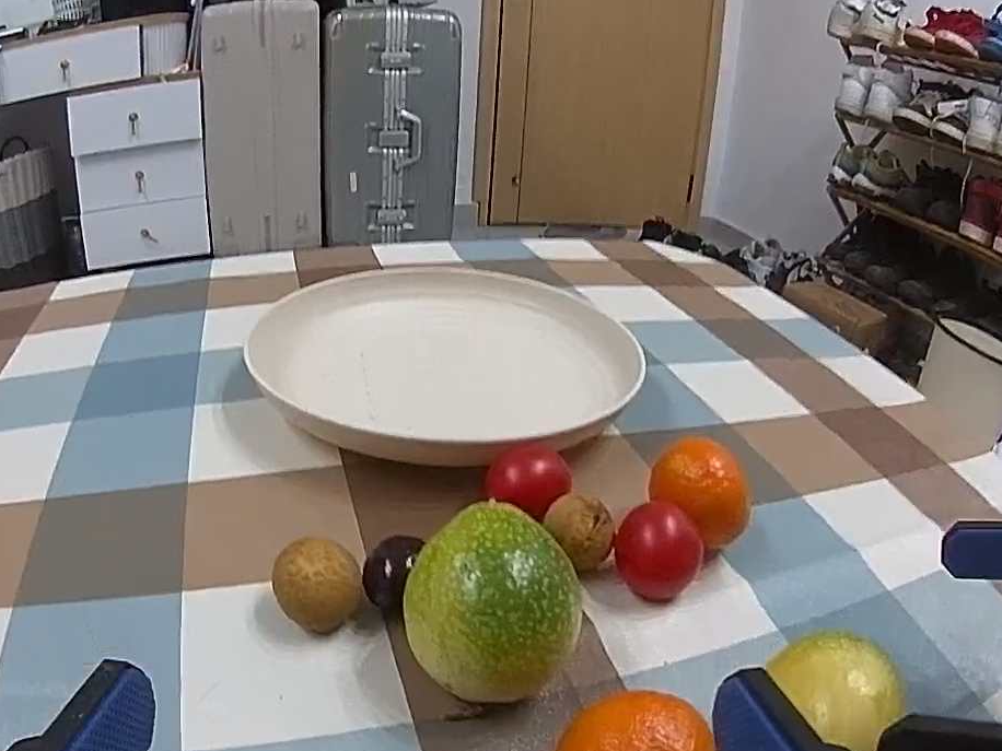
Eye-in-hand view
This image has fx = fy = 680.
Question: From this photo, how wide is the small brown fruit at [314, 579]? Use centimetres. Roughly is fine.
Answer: 3

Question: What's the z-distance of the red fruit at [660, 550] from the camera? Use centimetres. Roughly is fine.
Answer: 24

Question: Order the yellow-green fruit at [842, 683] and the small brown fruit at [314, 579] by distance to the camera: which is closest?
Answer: yellow-green fruit

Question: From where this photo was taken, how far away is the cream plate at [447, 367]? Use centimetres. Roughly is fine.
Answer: 40

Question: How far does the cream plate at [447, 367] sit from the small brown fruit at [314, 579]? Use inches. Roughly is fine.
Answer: 8

